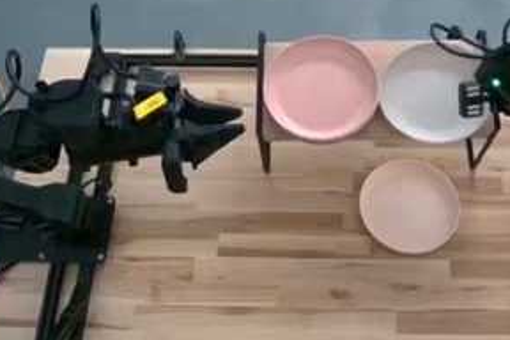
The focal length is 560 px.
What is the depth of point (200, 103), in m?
0.723
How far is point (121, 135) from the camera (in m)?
0.668
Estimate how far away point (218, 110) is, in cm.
72.2
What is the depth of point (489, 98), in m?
0.885
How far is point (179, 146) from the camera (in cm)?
63.5
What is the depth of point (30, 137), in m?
0.662
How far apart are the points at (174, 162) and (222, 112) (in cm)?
12.5
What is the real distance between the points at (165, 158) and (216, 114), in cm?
12.4
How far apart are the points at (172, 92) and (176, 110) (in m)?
0.048
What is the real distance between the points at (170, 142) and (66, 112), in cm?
11.3
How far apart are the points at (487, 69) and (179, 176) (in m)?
0.435
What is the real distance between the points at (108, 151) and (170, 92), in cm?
12.7
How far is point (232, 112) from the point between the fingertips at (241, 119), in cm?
1.8
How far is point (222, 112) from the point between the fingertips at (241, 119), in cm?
2.8
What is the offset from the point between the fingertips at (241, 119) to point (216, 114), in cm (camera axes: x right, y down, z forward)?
-3.3, -0.7, 0.8
